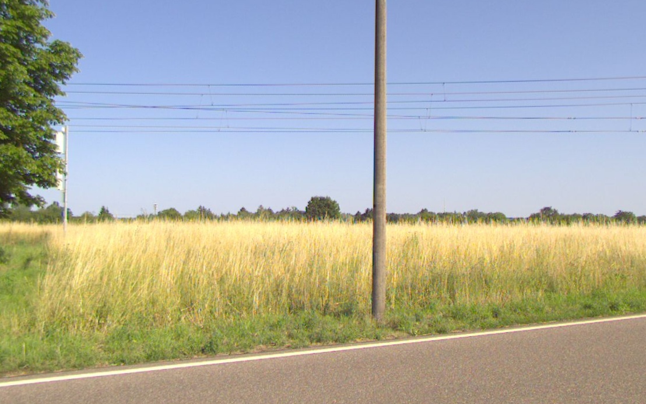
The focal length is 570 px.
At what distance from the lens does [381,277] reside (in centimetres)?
1047

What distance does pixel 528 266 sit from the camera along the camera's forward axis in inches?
472

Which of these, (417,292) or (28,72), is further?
(28,72)

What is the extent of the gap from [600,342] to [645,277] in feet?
22.8

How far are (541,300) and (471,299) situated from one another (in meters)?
1.20

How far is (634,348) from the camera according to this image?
6768 millimetres

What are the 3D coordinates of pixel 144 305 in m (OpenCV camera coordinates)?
(-2.56, 1.42, 8.08)

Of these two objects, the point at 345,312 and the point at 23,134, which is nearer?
the point at 345,312

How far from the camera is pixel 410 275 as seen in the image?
34.3 feet

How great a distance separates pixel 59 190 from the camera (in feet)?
72.5

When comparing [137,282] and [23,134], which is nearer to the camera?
[137,282]

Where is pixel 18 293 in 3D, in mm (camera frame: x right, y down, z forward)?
(-5037, 1461, 9235)

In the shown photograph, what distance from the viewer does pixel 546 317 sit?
8.65 m

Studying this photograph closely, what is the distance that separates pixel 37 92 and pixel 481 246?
34.6ft

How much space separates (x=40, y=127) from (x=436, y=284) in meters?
9.59

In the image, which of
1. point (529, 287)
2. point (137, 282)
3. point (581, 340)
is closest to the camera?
point (581, 340)

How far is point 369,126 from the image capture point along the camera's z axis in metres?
8.52

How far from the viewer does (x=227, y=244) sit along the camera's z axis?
447 inches

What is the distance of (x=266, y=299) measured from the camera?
9.40 metres

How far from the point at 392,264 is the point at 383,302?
9.58 ft

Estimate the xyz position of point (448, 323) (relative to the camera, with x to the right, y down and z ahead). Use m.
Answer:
(1.76, 1.66, 8.16)

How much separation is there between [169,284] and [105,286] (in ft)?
3.71

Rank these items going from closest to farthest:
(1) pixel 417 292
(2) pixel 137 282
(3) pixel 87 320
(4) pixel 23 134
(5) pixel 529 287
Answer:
(3) pixel 87 320 < (2) pixel 137 282 < (1) pixel 417 292 < (5) pixel 529 287 < (4) pixel 23 134
